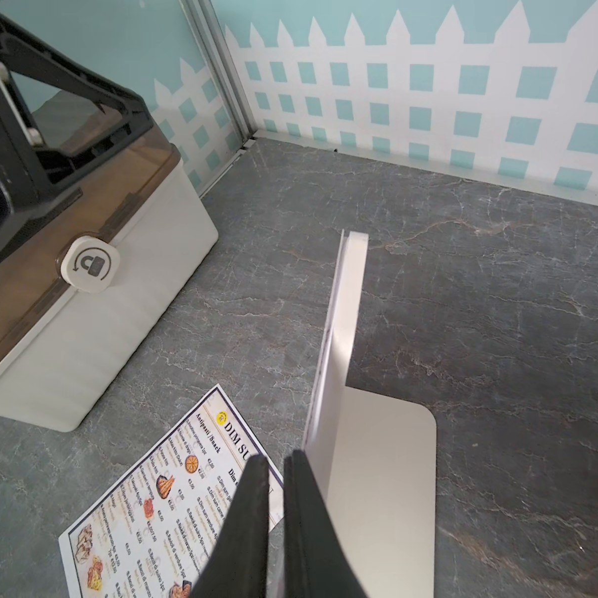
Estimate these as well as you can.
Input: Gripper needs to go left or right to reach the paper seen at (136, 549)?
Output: Left.
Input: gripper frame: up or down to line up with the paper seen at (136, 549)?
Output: Down.
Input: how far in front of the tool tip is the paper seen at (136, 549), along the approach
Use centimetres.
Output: 11.3 centimetres.
